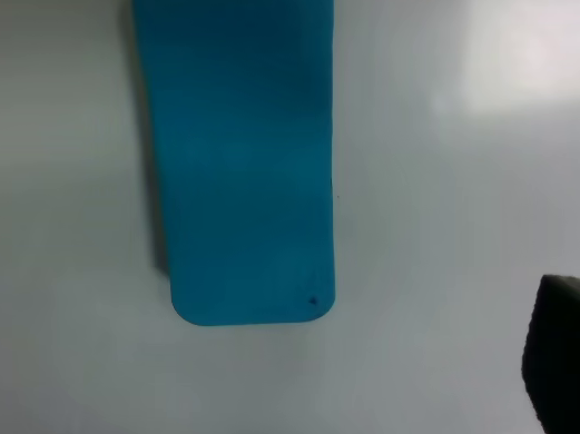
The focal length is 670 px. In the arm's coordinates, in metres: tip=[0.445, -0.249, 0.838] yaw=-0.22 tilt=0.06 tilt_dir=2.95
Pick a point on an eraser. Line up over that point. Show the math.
Eraser: at (236, 135)
Where the gripper would land: (255, 183)
Error right in the image ≈ -0.005 m
Error up in the image ≈ 0.015 m
Image right, in the arm's axes = (cos(yaw), sin(yaw)) = (cos(-0.22), sin(-0.22)) = (0.976, -0.218)
Image up, in the arm's axes = (-sin(yaw), cos(yaw)) = (0.218, 0.976)
Move = error right × image right + error up × image up = -0.005 × (0.976, -0.218) + 0.015 × (0.218, 0.976) = (-0.002, 0.016) m
New position = tip + move = (0.445, -0.249) + (-0.002, 0.016) = (0.443, -0.233) m
Distance to move = √((-0.002)² + 0.016²) = 0.016 m
Lined up to begin with (within 0.02 m)? 0.016 < 0.02, so yes
